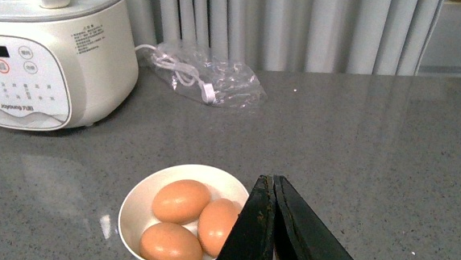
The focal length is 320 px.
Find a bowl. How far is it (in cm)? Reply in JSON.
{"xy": [136, 217], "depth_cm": 30.1}
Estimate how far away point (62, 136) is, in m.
0.459
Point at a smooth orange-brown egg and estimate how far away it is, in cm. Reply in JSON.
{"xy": [167, 244], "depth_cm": 26.1}
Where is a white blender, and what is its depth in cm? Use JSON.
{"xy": [59, 62], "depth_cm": 37.9}
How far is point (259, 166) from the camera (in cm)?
41.1
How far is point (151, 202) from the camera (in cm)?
31.6
